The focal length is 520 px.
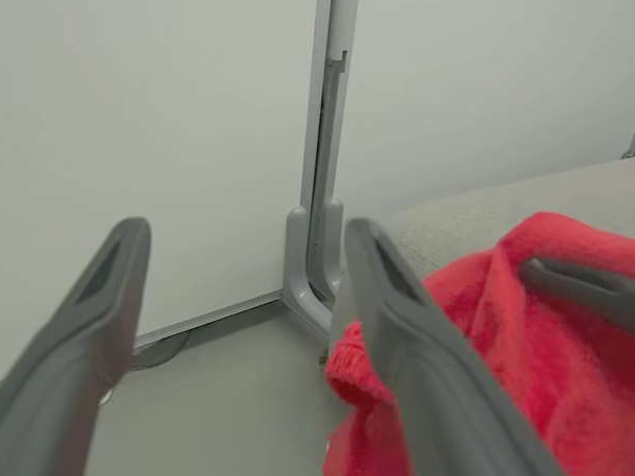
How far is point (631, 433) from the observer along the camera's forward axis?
0.149 meters

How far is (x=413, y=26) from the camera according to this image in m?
0.836

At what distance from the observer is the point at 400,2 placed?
2.616 feet

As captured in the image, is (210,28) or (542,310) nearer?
(542,310)

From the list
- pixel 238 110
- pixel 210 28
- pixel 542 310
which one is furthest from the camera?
pixel 238 110

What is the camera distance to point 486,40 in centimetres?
94.9

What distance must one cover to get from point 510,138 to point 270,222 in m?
0.602

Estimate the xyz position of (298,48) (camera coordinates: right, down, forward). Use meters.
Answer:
(-0.026, -0.277, 0.729)

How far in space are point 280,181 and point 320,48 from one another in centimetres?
21.5

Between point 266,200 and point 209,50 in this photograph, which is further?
point 266,200

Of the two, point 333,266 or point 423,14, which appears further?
point 333,266

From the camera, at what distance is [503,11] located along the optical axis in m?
0.940

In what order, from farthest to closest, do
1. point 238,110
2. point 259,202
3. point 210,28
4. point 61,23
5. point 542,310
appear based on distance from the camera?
point 259,202, point 238,110, point 210,28, point 61,23, point 542,310

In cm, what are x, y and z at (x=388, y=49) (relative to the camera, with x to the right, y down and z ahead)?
(11.7, -30.9, 83.0)

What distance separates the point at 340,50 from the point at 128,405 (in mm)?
629

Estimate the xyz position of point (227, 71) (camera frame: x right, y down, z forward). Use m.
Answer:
(-0.122, -0.228, 0.677)

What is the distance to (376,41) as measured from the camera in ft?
2.646

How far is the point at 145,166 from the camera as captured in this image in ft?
2.179

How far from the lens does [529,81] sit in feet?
3.535

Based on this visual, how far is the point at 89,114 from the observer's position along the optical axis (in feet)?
1.939

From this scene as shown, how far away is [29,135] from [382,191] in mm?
619

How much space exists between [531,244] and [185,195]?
608 millimetres

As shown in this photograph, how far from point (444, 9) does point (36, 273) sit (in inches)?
29.91
